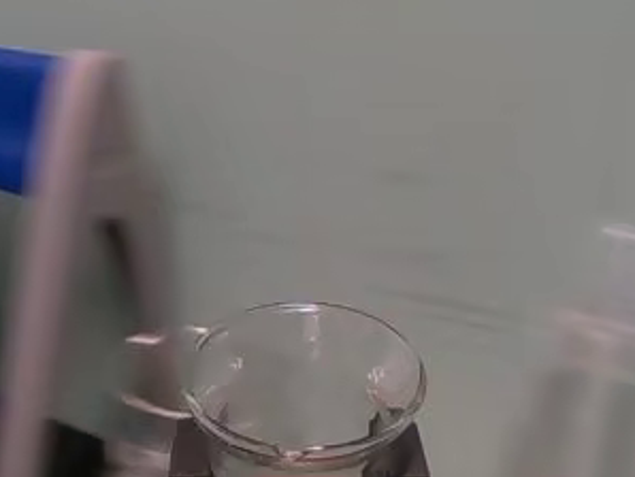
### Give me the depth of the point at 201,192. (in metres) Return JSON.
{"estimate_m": 0.481}

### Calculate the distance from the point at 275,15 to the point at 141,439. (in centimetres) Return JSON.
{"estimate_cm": 22.2}

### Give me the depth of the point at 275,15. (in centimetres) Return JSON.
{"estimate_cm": 43.0}

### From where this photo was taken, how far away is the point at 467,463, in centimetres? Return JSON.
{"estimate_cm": 45.0}

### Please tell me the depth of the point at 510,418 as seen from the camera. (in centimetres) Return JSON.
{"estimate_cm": 43.4}

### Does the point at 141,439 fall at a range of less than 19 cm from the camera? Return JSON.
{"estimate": false}

